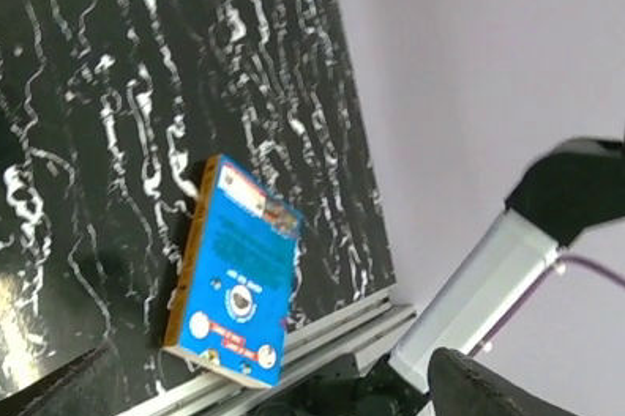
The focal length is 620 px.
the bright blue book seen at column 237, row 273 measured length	20.1cm.
